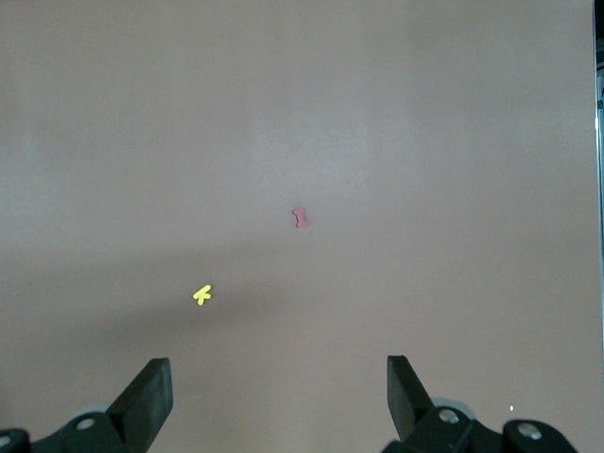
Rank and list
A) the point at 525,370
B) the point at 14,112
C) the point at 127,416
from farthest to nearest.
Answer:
1. the point at 525,370
2. the point at 14,112
3. the point at 127,416

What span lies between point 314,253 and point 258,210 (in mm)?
120

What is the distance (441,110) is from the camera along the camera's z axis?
0.63 m

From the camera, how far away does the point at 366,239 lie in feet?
2.10

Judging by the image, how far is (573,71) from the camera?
0.64m

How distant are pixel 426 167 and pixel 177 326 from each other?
510 mm

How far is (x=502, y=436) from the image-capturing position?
0.10 m

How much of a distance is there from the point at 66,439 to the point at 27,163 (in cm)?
63.4

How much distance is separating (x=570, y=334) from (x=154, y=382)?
0.81 meters

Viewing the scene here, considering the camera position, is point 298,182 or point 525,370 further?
point 525,370

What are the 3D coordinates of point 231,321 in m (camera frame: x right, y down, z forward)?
(-0.122, 0.164, 0.632)

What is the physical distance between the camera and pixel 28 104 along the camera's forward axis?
0.58 m

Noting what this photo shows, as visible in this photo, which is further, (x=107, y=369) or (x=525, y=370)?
(x=525, y=370)

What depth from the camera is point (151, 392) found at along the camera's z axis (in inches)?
5.09

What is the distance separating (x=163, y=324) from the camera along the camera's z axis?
622 mm

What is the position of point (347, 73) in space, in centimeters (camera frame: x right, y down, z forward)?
(7.6, -25.6, 61.4)

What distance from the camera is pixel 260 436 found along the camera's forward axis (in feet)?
2.14

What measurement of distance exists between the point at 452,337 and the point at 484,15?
1.866 feet

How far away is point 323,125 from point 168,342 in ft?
1.48

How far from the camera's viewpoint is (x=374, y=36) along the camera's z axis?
0.61m

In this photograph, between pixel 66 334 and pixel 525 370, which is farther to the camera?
pixel 525 370

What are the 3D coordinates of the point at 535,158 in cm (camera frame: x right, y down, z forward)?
(41.9, -12.3, 65.2)

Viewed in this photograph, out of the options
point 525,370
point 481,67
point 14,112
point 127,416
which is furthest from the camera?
point 525,370
